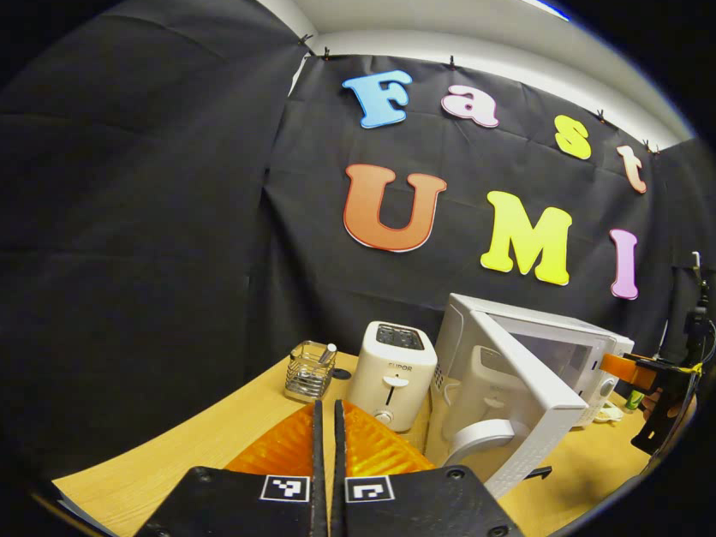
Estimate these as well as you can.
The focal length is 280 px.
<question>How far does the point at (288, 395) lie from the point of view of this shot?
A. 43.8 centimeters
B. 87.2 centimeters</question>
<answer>A. 43.8 centimeters</answer>
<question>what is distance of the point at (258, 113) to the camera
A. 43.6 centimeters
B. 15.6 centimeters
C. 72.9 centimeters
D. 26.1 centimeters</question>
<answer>C. 72.9 centimeters</answer>
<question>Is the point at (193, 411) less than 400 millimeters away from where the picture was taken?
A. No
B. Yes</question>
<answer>A. No</answer>
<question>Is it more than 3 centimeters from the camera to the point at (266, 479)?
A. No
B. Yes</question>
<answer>B. Yes</answer>
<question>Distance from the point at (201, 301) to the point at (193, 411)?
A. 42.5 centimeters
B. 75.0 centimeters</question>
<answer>A. 42.5 centimeters</answer>
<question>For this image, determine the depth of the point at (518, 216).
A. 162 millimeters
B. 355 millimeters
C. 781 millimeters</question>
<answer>C. 781 millimeters</answer>
